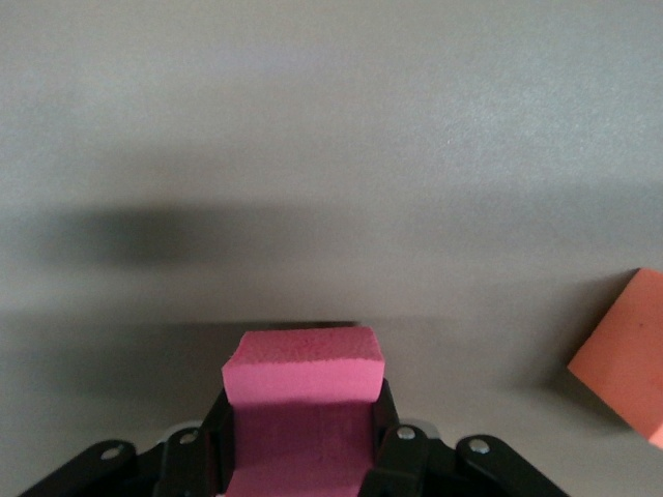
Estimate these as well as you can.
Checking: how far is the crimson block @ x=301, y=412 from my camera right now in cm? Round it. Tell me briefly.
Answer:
It's about 13cm away.
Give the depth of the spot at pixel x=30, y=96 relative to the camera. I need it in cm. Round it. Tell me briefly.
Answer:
That's 19cm.
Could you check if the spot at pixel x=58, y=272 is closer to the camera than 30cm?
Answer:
Yes
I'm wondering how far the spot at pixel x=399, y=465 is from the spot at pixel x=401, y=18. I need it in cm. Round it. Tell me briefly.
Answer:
It comes to 18cm.
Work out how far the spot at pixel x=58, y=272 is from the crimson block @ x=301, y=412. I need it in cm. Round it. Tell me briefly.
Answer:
Close to 16cm.
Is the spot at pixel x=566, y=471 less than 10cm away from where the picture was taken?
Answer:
No
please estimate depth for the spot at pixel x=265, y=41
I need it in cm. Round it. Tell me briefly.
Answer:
18cm, roughly.
